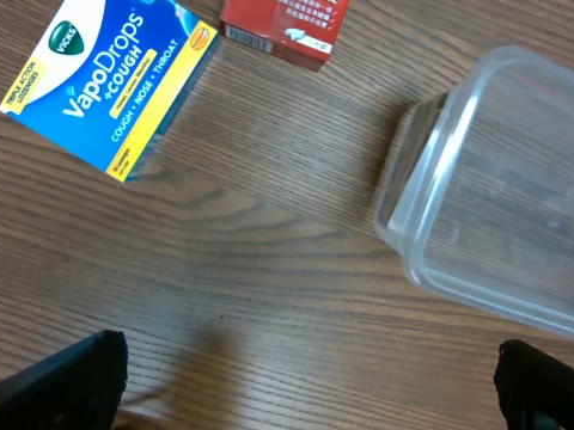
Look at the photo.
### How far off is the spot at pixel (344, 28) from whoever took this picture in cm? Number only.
27.3

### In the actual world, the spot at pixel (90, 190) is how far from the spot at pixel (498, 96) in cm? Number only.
30.7

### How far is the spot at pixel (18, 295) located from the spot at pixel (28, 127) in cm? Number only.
12.0

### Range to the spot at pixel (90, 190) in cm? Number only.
27.3

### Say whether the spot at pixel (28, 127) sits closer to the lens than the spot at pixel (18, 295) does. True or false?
true

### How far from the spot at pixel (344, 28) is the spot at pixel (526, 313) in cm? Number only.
27.6

